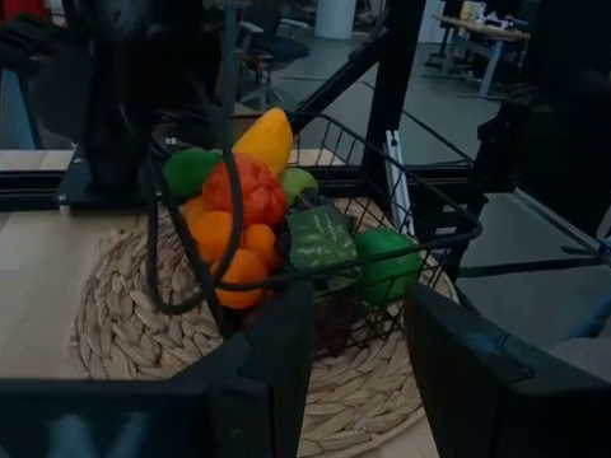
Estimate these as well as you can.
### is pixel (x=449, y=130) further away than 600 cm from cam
No.

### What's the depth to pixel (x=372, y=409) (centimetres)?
Somewhere near 31.5 cm.

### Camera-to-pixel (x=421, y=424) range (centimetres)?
Pixel (x=421, y=424) sits about 31.8 cm away.

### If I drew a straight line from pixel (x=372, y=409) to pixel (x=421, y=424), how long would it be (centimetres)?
I get 4.3 cm.

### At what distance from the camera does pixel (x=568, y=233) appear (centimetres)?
That's 236.3 cm.

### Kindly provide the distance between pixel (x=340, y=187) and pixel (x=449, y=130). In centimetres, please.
approx 336.8 cm

